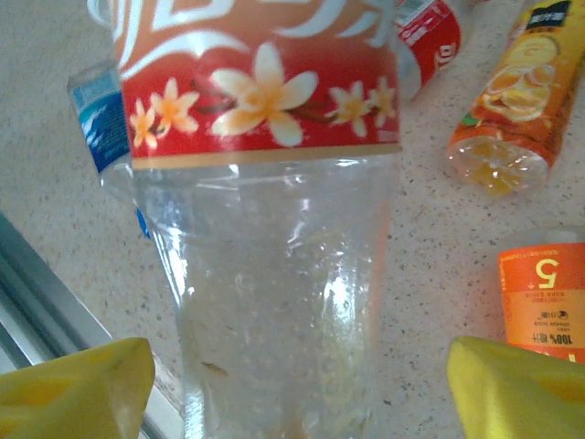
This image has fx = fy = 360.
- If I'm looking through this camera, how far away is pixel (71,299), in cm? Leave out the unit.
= 28
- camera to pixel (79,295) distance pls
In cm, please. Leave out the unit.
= 28
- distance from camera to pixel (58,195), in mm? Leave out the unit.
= 316
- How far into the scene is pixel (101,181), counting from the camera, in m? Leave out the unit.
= 0.26
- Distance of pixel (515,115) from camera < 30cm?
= Yep.
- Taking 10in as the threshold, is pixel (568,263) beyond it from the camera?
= Nope.
